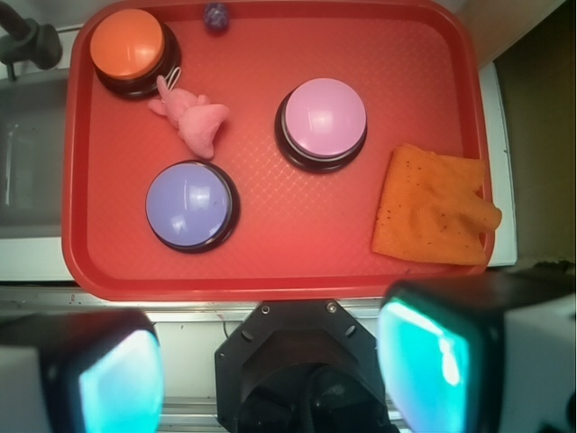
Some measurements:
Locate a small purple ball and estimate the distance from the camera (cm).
(215, 15), 28 cm
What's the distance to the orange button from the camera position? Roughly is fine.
26 cm
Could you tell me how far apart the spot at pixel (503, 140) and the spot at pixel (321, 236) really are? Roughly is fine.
23 cm
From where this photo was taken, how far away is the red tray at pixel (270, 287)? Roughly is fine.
28 cm
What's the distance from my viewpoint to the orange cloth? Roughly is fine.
27 cm
